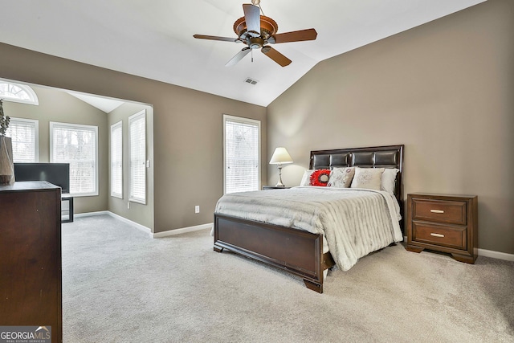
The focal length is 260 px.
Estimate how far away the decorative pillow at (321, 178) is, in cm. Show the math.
Edges: (309, 177), (329, 177)
Real span ≈ 33.0 cm
Span in the image = 329 - 309 = 20 px
Depth = focal length * real span / span in the image = 260 * 33.0 / 20 = 429.0 cm
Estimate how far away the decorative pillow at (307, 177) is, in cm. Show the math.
Edges: (309, 169), (303, 186)
Real span ≈ 31.0 cm
Span in the image = sqrt((309 - 303)^2 + (186 - 169)^2) = 18 px
Depth = focal length * real span / span in the image = 260 * 31.0 / 18 = 447.8 cm
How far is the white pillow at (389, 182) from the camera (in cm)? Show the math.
Edges: (394, 168), (388, 192)
Real span ≈ 35.7 cm
Span in the image = sqrt((394 - 388)^2 + (192 - 168)^2) = 25 px
Depth = focal length * real span / span in the image = 260 * 35.7 / 25 = 371.3 cm
